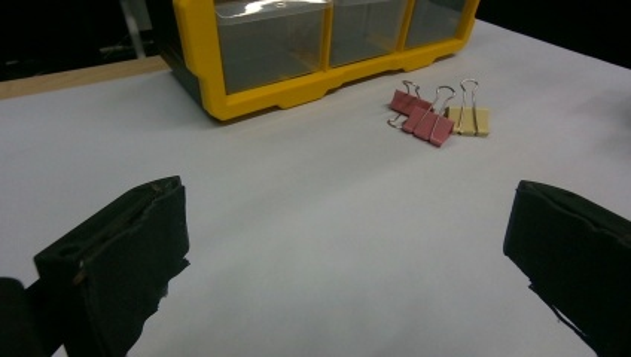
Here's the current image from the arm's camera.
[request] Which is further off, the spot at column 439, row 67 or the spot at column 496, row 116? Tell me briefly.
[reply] The more distant is the spot at column 439, row 67.
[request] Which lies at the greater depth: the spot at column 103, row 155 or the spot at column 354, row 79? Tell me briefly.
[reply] That would be the spot at column 354, row 79.
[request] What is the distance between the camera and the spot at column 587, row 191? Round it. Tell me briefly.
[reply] 28cm from the camera.
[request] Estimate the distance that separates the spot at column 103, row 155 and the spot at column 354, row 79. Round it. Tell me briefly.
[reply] 28cm
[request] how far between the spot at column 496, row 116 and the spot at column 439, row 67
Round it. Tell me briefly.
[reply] Around 12cm, point to point.
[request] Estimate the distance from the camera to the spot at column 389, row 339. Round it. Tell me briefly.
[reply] Roughly 17cm from the viewpoint.
